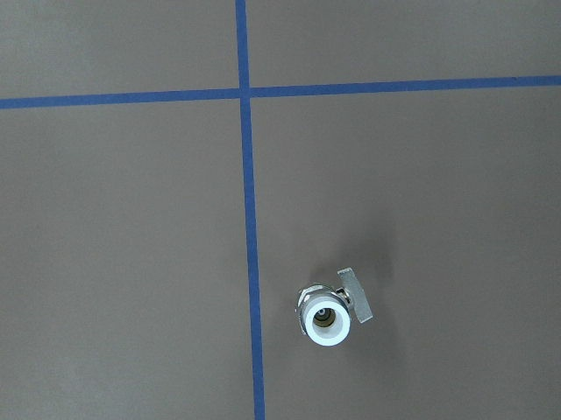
Input: Camera distance of point (512,381)?
(A) 18.6 centimeters (B) 39.0 centimeters
Output: (B)
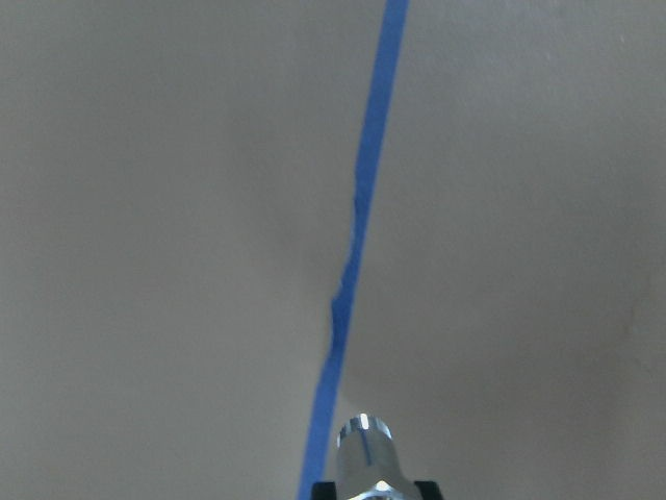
Input: Camera distance of the silvery pipe located at (363,450)?
(A) 15.6 centimeters (B) 4.0 centimeters (C) 7.9 centimeters
Output: (A)
